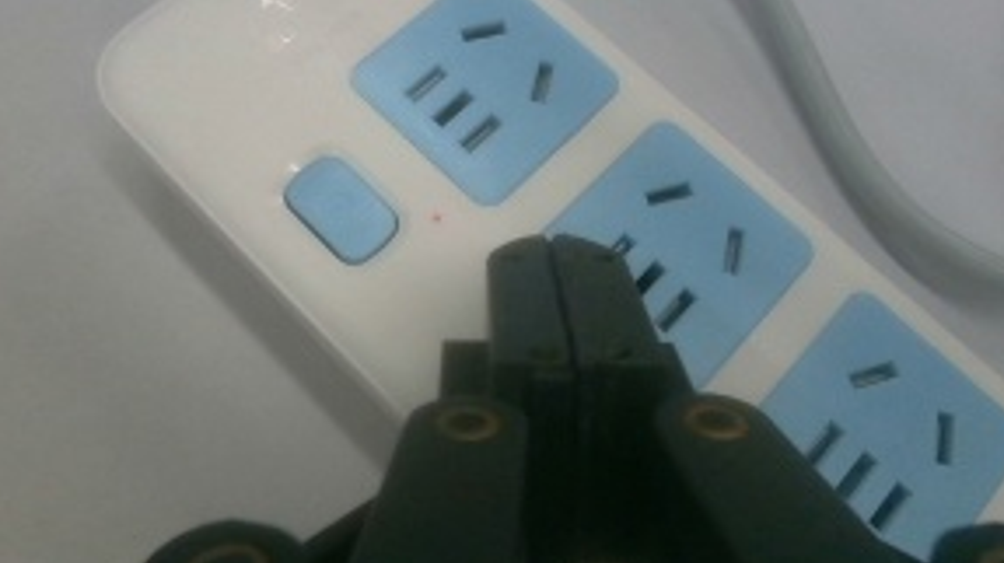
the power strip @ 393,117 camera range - 12.4cm.
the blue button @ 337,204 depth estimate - 11.9cm.
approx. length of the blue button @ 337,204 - 1.8cm.
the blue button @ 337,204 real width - 1.2cm.
